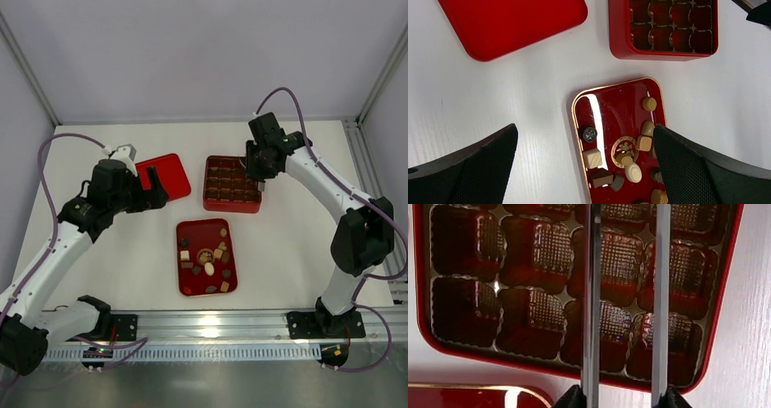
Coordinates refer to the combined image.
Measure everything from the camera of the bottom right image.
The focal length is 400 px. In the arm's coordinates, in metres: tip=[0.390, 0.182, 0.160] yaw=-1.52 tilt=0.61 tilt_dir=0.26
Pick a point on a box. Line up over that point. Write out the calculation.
Box: pixel (726, 256)
Spot straight below the gripper: (653, 323)
Error right in the image ≈ 0.041 m
Error up in the image ≈ 0.047 m
Image right, in the arm's axes = (cos(yaw), sin(yaw)) = (cos(-1.52), sin(-1.52)) = (0.051, -0.999)
Image up, in the arm's axes = (-sin(yaw), cos(yaw)) = (0.999, 0.051)
Move = error right · image right + error up · image up = 0.041 · (0.051, -0.999) + 0.047 · (0.999, 0.051) = (0.049, -0.039) m
New position = tip + move = (0.390, 0.182) + (0.049, -0.039) = (0.439, 0.143) m
Length of the move = √(0.049² + (-0.039)²) = 0.063 m
Lined up already (within 0.02 m)? 0.063 ≥ 0.02, so no
